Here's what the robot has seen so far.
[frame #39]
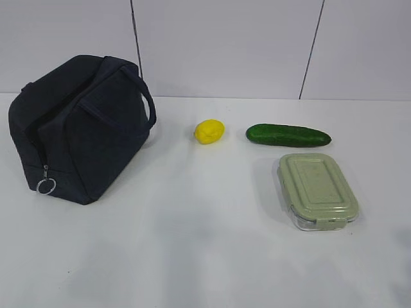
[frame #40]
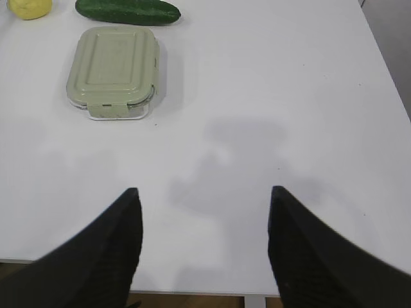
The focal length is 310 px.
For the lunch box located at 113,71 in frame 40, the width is 11 cm.
